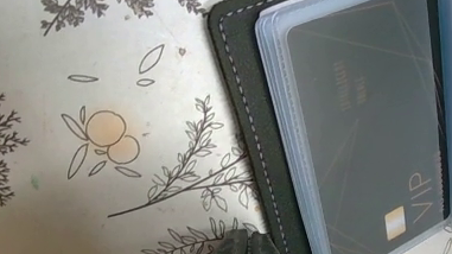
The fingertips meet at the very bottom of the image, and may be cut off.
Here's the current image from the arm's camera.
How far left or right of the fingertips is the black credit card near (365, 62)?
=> right: 1.4in
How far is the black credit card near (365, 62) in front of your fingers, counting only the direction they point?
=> 1.4in
